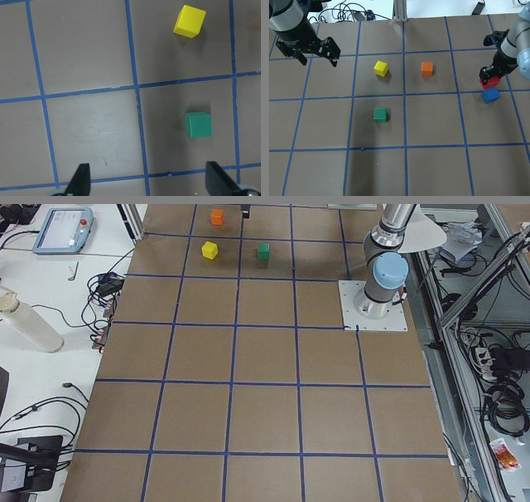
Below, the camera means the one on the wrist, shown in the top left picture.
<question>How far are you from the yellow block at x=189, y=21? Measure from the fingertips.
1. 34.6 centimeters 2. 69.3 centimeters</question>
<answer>1. 34.6 centimeters</answer>
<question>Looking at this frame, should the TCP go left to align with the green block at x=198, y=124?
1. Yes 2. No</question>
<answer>2. No</answer>
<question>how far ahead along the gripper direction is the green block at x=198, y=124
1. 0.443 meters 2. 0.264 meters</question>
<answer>2. 0.264 meters</answer>
